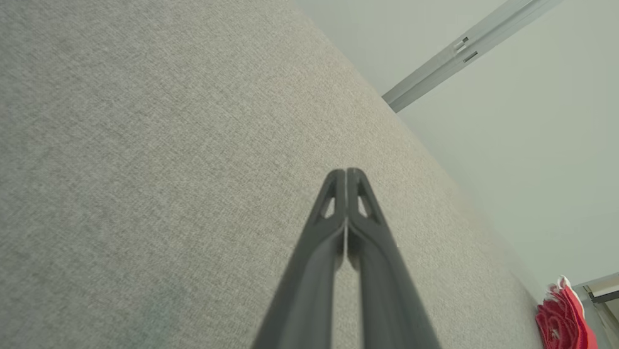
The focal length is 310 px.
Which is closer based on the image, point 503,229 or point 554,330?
point 554,330

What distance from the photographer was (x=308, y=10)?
700mm

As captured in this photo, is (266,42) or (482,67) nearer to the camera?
(266,42)

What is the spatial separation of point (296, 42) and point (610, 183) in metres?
0.973

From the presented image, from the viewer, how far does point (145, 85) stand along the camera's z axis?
0.607 ft

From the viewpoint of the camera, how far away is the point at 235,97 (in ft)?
0.744

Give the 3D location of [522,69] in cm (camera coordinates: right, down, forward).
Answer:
(49.9, -24.6, 66.0)

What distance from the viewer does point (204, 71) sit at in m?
0.219

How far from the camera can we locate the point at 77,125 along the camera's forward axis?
154 mm

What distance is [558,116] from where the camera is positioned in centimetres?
70.1

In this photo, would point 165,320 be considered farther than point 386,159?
No

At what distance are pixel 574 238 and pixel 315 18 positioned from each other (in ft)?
3.411

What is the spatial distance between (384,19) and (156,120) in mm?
640

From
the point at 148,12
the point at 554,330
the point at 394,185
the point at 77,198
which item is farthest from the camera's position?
the point at 554,330

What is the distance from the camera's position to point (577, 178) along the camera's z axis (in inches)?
30.99

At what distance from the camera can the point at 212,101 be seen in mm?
212

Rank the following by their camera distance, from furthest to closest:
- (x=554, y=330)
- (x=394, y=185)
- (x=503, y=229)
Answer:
(x=503, y=229), (x=554, y=330), (x=394, y=185)

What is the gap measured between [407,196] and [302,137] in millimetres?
147

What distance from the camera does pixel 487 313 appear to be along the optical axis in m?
0.335

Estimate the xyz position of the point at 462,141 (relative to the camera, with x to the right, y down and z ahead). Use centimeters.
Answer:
(42.7, -9.2, 81.5)

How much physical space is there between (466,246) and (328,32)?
22.50 inches

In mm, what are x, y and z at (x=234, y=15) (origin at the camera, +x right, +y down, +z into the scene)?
(-67, -144, 276)

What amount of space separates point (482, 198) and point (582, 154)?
28.4 cm
